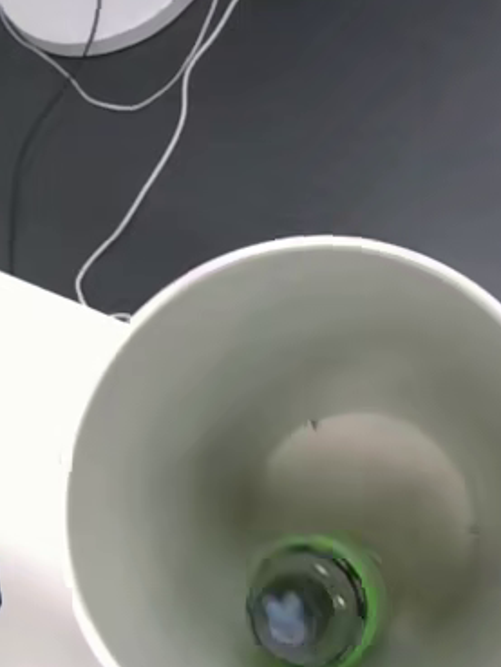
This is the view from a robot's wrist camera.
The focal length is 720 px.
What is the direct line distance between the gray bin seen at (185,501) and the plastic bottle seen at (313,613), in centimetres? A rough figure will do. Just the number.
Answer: 14
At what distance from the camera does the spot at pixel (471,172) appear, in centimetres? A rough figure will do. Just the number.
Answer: 132
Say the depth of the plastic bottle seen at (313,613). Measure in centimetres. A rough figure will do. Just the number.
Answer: 27
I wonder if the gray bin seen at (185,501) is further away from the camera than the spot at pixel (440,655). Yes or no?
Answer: yes
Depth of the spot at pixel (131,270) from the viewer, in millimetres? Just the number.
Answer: 1419
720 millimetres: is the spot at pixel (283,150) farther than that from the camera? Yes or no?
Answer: yes
